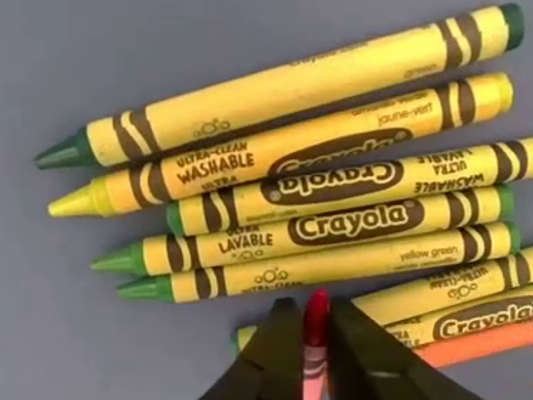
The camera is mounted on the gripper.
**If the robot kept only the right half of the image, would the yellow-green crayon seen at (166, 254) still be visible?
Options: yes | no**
no

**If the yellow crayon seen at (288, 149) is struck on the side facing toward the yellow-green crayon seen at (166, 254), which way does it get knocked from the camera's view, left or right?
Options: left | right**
right

